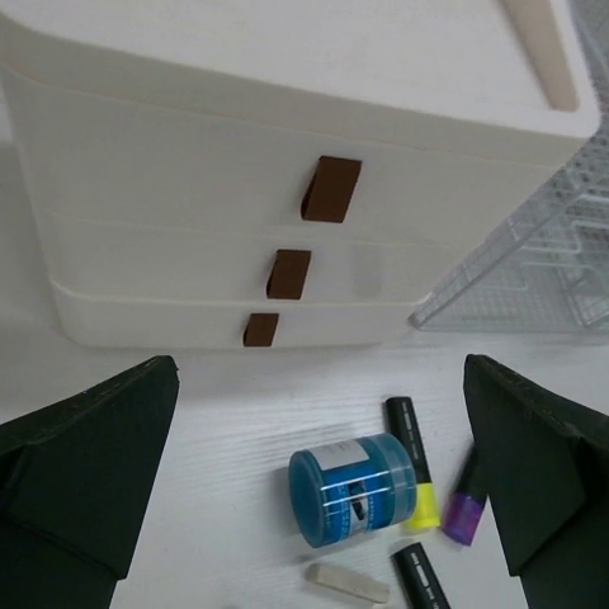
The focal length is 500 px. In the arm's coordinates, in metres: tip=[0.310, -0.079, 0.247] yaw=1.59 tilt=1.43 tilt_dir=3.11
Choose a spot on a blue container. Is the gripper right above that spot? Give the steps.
Blue container: at (352, 487)
Where the gripper would land: (211, 499)
Offset right in the image ~ 0.082 m
Offset up in the image ~ 0.001 m
Image right, in the arm's axes = (cos(yaw), sin(yaw)) = (cos(1.59), sin(1.59)) = (-0.019, 1.000)
Image up, in the arm's axes = (-sin(yaw), cos(yaw)) = (-1.000, -0.019)
Move = offset right * image right + offset up * image up = 0.082 * (-0.019, 1.000) + 0.001 * (-1.000, -0.019) = (-0.003, 0.082) m
Goal = tip + move = (0.310, -0.079) + (-0.003, 0.082) = (0.307, 0.003) m
Distance to move = sqrt((-0.003)**2 + 0.082**2) = 0.082 m
Lined up (within 0.02 m)? 0.082 >= 0.02, so no
